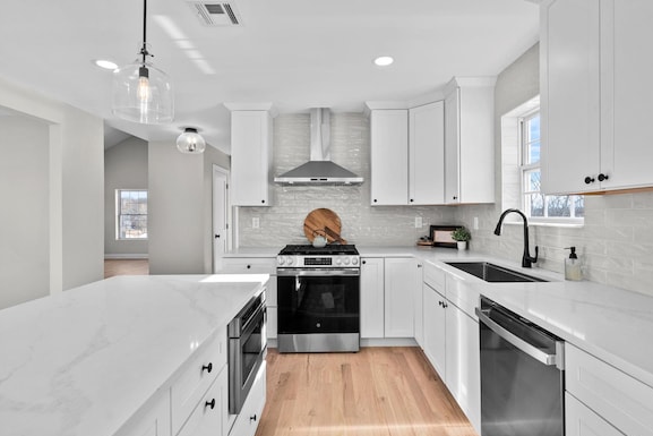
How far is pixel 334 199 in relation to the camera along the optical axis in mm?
3927

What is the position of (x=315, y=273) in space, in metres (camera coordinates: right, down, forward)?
(-0.10, 0.51, 3.13)

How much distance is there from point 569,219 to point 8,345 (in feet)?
8.88

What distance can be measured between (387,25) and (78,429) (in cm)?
231

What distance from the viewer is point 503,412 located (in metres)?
1.53

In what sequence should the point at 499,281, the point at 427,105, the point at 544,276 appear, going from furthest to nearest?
the point at 427,105 → the point at 499,281 → the point at 544,276

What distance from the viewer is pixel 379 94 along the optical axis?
10.9ft

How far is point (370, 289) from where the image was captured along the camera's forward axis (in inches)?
128

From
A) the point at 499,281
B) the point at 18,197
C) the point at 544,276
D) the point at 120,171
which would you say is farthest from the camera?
the point at 120,171

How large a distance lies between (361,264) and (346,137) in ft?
5.06

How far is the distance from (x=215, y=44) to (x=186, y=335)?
2065mm

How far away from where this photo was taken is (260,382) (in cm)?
204

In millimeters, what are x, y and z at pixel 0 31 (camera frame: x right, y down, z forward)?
(-2094, -1202, 2236)

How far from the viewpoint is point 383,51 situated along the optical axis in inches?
96.5

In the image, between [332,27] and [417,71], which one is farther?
[417,71]

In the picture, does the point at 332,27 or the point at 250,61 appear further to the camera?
the point at 250,61

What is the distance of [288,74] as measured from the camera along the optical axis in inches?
113

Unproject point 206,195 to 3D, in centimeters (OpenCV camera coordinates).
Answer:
(-223, -43, 644)

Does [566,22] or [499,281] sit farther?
[499,281]

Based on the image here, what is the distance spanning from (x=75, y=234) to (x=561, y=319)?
457 cm

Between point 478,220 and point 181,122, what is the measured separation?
3791 mm

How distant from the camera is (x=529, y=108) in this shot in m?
2.55

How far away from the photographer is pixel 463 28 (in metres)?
2.15
